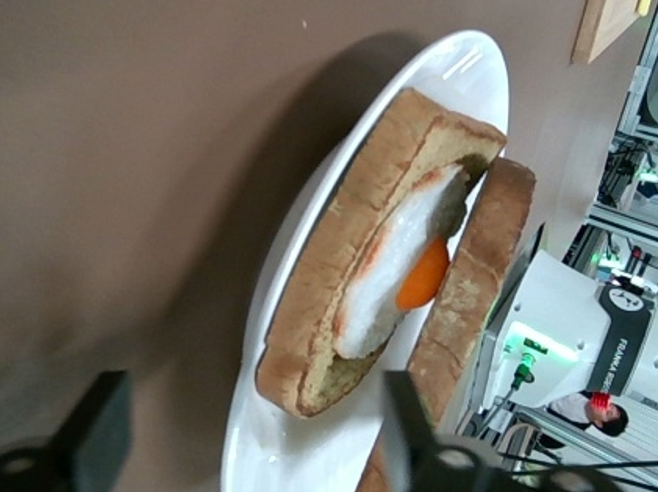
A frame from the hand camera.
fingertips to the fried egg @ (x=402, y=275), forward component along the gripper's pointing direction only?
~6.5 cm
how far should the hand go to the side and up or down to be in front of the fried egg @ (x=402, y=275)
right by 5.1 cm, then up by 1.6 cm
